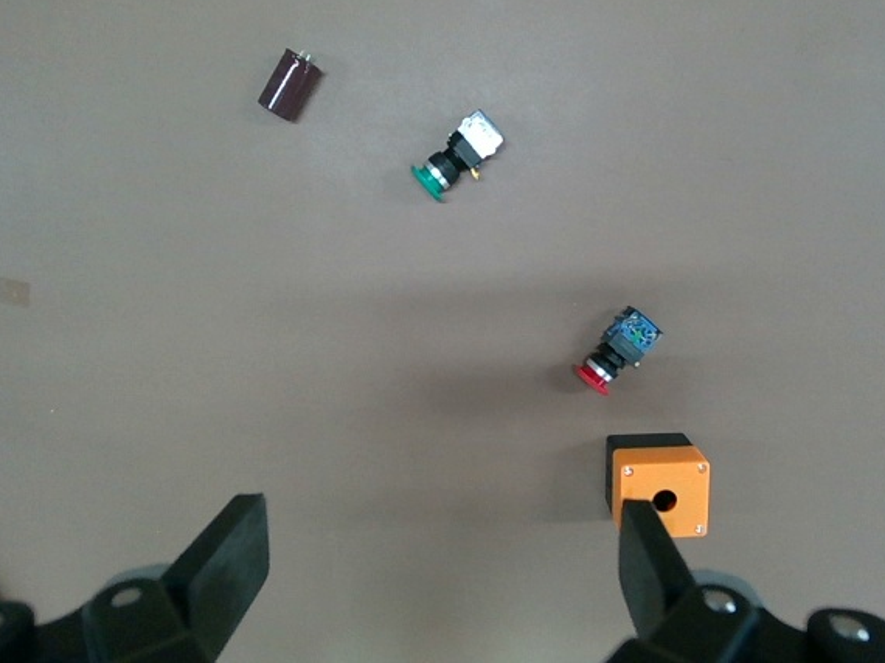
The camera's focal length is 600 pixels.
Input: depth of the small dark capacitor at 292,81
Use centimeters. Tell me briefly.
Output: The depth is 48.9 cm.
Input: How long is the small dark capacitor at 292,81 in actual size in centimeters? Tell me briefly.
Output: Around 5.4 cm, longest side.
